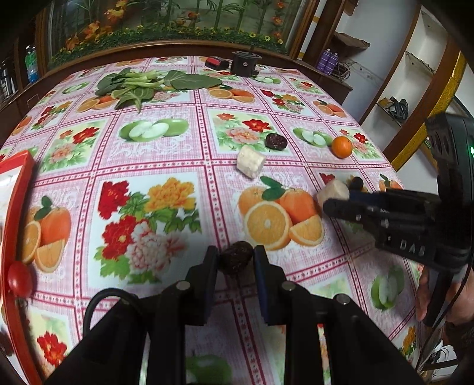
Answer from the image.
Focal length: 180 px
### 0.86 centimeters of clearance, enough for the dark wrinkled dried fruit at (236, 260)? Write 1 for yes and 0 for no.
0

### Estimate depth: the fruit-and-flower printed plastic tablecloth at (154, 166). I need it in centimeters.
About 16 centimeters.

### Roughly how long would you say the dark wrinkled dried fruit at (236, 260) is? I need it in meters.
0.03 meters or so.

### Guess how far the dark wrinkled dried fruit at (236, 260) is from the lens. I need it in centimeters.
It's 12 centimeters away.

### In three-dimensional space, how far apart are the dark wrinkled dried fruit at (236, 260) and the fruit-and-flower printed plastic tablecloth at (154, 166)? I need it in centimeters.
12 centimeters or so.

